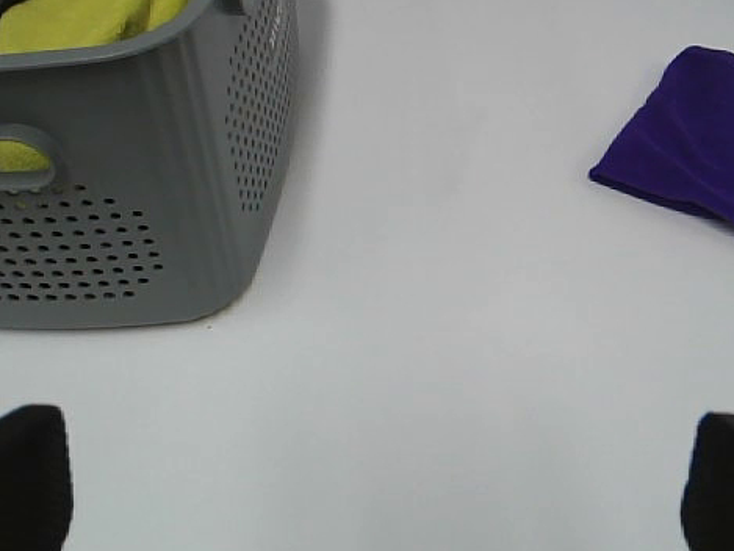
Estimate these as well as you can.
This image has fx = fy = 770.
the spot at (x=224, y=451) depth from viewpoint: 390 mm
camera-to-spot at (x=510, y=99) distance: 550 mm
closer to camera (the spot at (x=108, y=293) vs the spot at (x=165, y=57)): the spot at (x=165, y=57)
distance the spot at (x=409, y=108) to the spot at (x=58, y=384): 294 mm
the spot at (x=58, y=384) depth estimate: 422 mm
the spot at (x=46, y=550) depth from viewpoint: 115 mm
